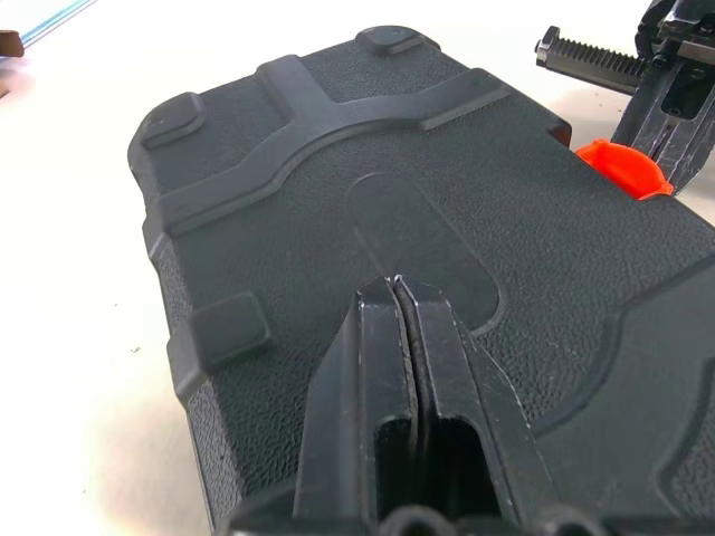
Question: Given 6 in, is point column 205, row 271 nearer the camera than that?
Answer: Yes.

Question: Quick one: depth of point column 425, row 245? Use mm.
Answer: 123 mm.

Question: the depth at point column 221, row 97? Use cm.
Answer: 17.8 cm.

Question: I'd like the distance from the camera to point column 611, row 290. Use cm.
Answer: 10.8 cm.

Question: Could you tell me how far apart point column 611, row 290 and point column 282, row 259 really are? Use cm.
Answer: 8.6 cm.

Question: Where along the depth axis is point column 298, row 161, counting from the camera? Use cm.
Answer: 14.5 cm.

